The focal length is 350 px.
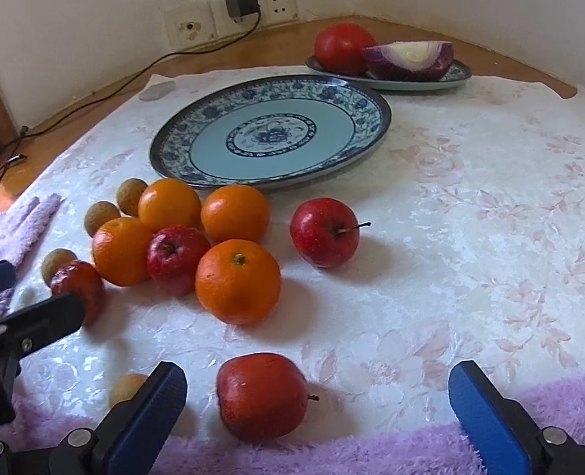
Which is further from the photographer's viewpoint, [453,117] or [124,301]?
[453,117]

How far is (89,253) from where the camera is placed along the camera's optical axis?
192 millimetres

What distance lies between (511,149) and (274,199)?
17.7 centimetres

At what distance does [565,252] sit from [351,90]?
20.5 cm

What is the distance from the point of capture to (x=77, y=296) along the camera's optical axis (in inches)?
5.31

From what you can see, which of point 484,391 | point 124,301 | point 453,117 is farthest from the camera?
point 453,117

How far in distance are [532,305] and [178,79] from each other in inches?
18.65

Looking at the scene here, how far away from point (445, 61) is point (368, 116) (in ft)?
0.323

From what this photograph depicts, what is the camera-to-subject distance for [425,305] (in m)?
0.138

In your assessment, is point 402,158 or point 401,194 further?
point 402,158

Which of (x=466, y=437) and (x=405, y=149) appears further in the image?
(x=405, y=149)

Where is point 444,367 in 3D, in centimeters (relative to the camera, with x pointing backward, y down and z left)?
(-11.7, 4.9, -5.8)

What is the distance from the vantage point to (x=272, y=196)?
20.1 centimetres

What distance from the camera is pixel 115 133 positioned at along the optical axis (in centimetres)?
32.4

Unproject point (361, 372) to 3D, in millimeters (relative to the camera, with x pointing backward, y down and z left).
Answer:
(-121, 51, -26)

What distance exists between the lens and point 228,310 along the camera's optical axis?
0.129 meters

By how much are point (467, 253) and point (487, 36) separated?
50.3cm

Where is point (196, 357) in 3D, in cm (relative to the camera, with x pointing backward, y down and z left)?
(-13.5, 4.9, 4.1)

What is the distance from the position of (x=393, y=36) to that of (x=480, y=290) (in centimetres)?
52.3

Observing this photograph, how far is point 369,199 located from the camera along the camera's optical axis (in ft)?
0.621

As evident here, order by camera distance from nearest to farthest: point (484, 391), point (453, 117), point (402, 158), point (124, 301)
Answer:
1. point (484, 391)
2. point (124, 301)
3. point (402, 158)
4. point (453, 117)

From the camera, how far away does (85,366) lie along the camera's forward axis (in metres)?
0.136

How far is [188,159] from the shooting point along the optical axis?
237 millimetres
